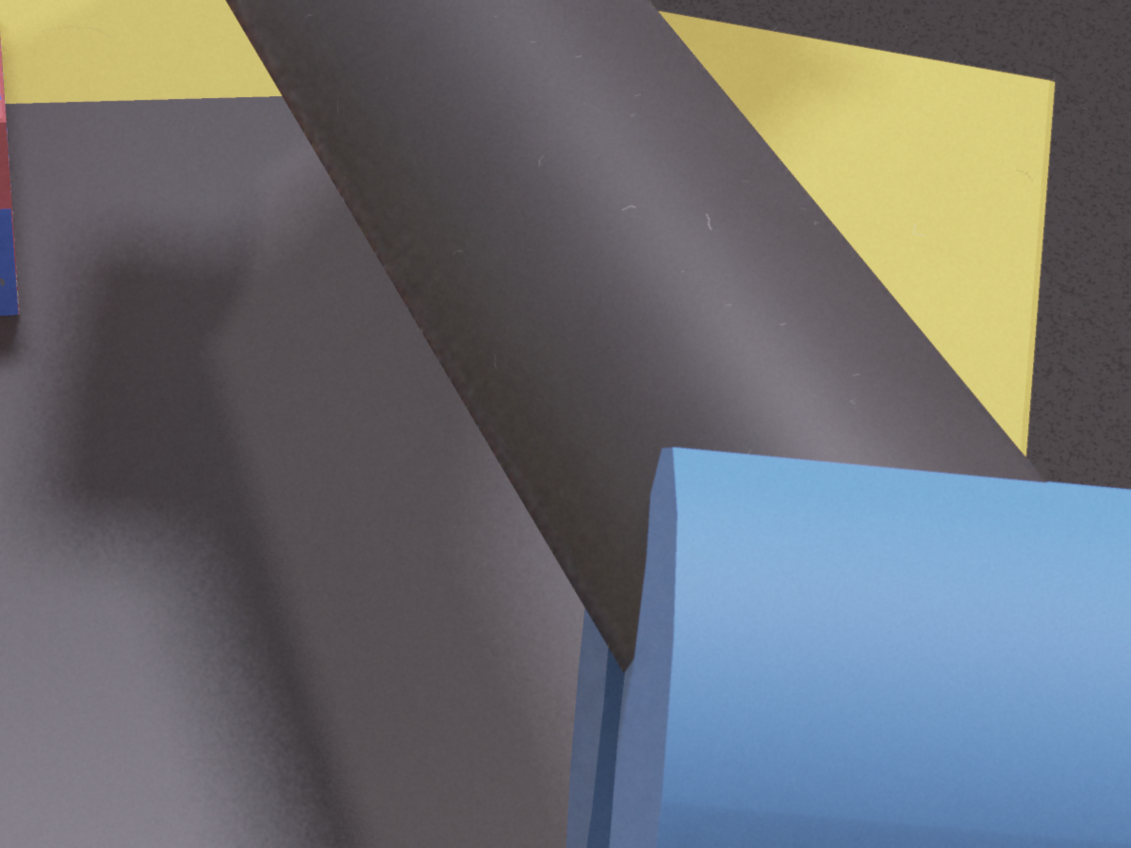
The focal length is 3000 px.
Prompt: Which one is farther, camera-wise: the surface at <3, 272> or the surface at <408, 219>?
Response: surface at <3, 272>

Prompt: Which one is farther, camera-wise: the surface at <118, 702> or the surface at <1126, 305>?
Response: surface at <1126, 305>

Prompt: Which one is farther, camera-wise: the surface at <759, 841> or the surface at <622, 467>?
Response: surface at <622, 467>

Prompt: What's the camera's distance to the surface at <432, 324>? (in mm) A rough figure will do. Just the number.
Response: 494

Prompt: Give an estimate of the distance between the surface at <1126, 305> and the surface at <622, 467>. (in mm) A rough figure will do. Just the number.
Response: 1710

